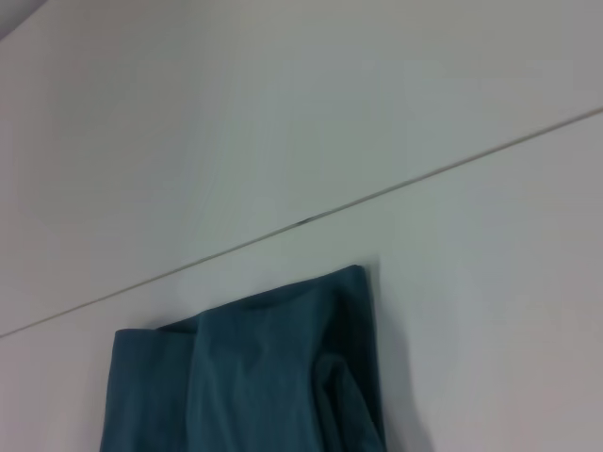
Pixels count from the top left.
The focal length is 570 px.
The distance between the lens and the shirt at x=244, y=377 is 0.381m.
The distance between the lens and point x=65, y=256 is 0.651m.
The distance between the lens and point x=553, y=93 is 0.364m.
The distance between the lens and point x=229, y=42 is 0.606m.
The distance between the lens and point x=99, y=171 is 0.672m.
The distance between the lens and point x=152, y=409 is 0.448m.
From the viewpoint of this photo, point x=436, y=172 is 0.398m away.
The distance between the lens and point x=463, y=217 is 0.371m.
